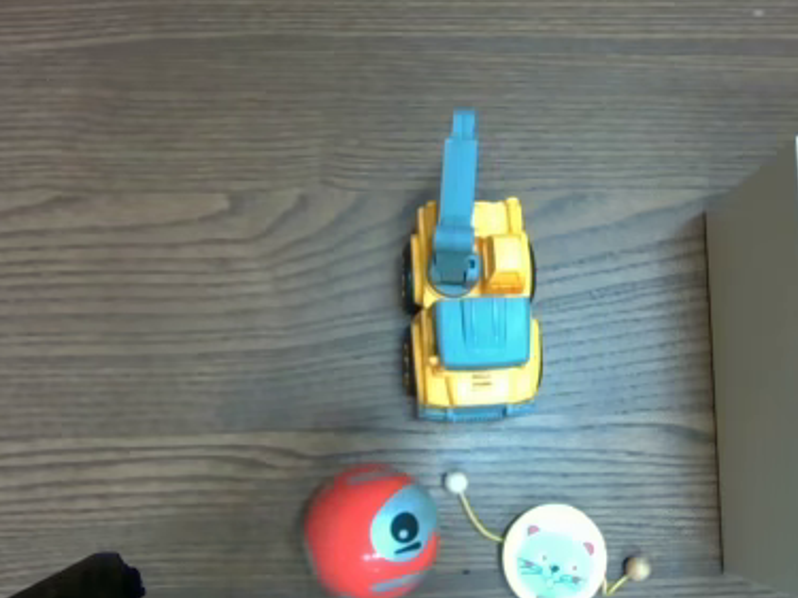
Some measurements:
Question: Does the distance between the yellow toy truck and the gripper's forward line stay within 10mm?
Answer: No

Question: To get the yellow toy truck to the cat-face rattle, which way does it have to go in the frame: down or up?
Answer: down

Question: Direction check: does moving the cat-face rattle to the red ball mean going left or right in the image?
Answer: left

